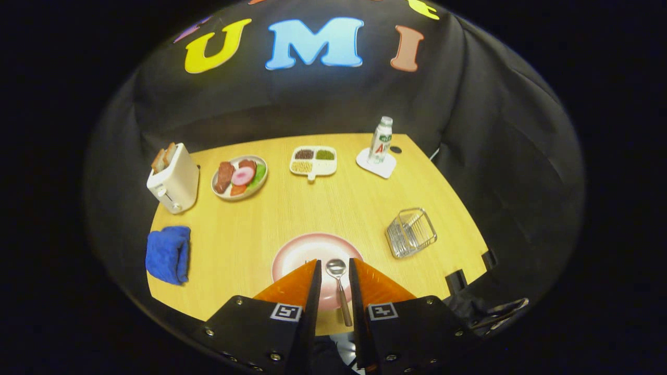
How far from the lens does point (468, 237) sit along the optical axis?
0.408m

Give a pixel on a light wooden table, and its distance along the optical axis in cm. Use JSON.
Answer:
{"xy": [344, 208], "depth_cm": 45.5}

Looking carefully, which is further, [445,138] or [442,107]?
[445,138]

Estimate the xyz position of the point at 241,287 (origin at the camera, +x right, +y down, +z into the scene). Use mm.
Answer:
(-213, 244, 257)

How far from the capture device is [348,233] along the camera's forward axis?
1.325 ft

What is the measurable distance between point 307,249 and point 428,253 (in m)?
0.314

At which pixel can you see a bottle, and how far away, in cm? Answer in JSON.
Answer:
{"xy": [381, 140], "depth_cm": 50.6}

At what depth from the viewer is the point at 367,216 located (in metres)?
0.445

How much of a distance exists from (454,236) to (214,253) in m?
0.677

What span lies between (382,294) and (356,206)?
38.6 cm

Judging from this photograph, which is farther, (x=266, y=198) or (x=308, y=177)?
(x=308, y=177)

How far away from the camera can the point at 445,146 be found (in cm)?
76.1

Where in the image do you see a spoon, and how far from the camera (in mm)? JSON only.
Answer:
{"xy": [339, 287], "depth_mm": 291}

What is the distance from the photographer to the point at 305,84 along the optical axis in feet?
1.583

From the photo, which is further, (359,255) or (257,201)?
(257,201)

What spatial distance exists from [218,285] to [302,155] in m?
0.527

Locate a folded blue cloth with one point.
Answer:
[168, 254]

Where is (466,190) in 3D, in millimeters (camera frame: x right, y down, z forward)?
(664, 3, 681)

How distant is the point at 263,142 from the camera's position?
0.637 meters

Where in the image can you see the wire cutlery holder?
(411, 232)

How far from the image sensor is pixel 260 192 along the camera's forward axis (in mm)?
456

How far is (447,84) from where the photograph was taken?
0.511 metres

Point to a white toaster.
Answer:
(174, 178)
